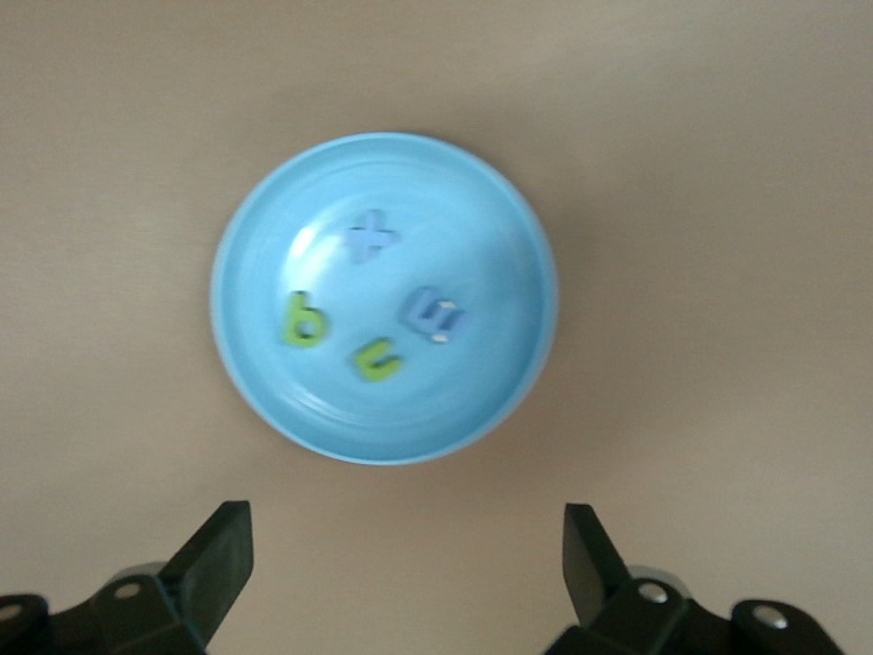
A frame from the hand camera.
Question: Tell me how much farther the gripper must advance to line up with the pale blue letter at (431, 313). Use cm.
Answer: 17.9 centimeters

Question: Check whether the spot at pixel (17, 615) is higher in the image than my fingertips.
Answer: no

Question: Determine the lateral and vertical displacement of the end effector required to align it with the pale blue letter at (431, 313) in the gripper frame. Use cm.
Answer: right by 0.4 centimeters, up by 6.0 centimeters

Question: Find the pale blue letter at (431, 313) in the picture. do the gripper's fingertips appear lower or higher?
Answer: lower

